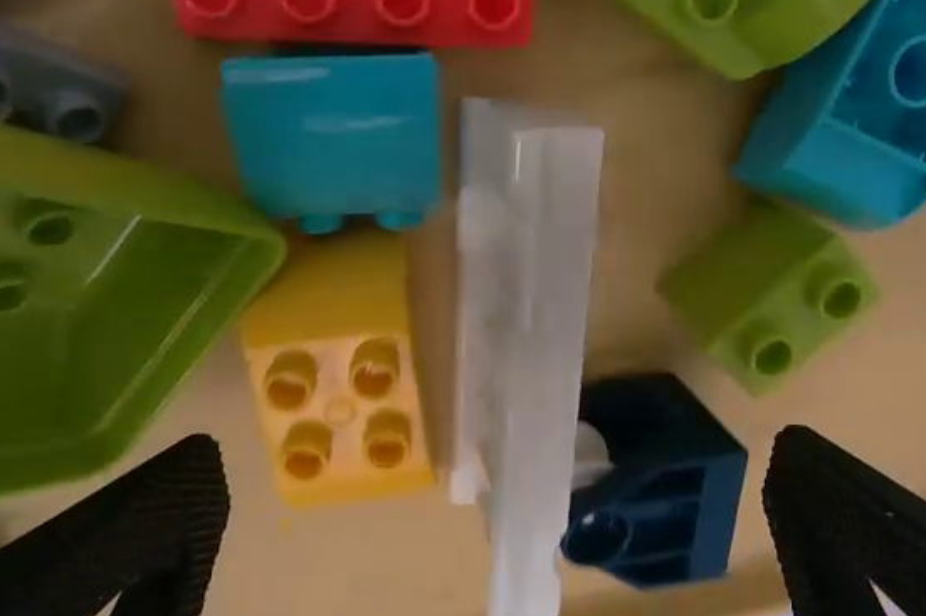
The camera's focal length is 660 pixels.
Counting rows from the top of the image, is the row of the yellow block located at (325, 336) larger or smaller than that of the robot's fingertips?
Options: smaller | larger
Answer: smaller
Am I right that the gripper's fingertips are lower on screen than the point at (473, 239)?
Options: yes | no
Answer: yes
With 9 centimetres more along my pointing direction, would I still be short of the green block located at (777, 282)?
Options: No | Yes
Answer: No
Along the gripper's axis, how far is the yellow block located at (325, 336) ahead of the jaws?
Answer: 2.9 centimetres
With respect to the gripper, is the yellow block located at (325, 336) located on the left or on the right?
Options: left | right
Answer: left
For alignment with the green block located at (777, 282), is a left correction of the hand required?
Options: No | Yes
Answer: No
